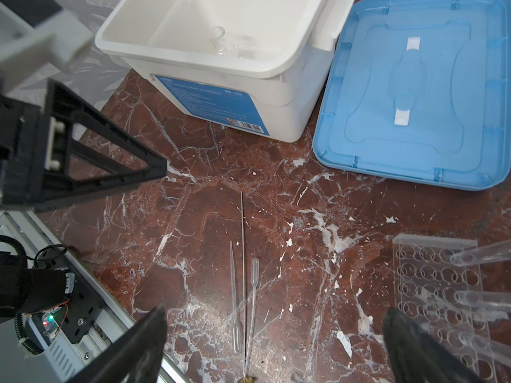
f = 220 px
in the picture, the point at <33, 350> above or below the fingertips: below
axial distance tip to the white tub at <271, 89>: 21.2 centimetres
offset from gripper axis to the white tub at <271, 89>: 0.3 centimetres right, then 7.5 centimetres up
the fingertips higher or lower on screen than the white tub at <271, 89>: lower
